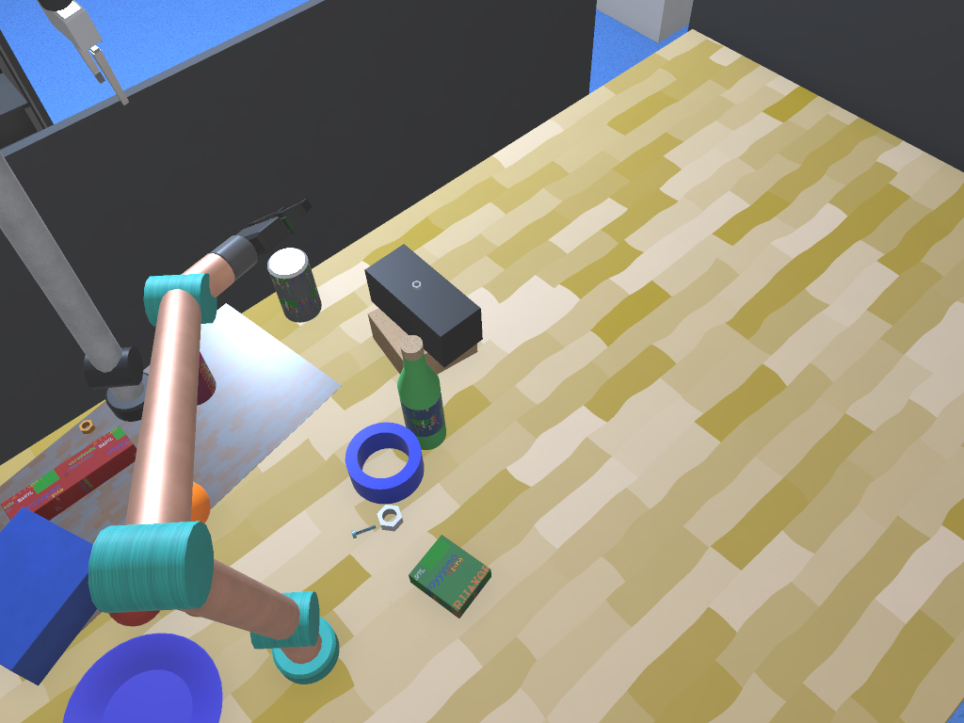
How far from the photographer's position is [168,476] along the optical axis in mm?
669

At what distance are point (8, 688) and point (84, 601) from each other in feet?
0.461

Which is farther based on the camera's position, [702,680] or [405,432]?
[405,432]

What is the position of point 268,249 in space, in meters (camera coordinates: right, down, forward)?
(-0.277, -0.145, 1.071)

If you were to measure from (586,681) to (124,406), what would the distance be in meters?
0.799

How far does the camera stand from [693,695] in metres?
1.039

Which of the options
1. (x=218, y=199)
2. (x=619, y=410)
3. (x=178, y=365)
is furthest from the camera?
(x=218, y=199)

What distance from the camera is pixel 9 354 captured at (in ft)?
5.002

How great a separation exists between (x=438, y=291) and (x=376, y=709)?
58.7 cm

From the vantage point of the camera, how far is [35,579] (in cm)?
108.1

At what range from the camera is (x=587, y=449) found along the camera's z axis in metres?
1.247

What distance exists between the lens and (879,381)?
1.299 meters

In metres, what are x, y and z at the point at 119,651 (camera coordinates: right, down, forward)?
(-0.474, 0.380, 1.078)

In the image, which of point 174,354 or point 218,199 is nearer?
point 174,354

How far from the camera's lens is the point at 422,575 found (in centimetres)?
111.1

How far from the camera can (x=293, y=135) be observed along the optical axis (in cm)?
166.5

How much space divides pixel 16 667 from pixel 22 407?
0.739 metres
